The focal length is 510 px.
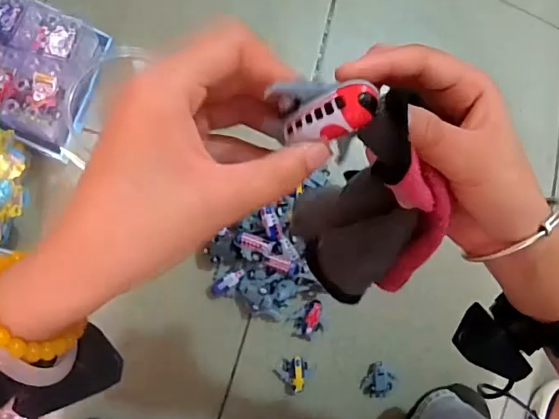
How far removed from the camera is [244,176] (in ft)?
0.62

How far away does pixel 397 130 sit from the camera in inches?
7.70

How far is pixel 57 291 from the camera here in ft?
0.61

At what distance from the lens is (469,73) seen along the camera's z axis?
221mm

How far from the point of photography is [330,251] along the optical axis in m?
0.28

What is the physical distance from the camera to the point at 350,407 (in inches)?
24.41

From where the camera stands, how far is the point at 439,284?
0.66 m

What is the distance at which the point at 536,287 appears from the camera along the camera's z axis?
0.25 metres
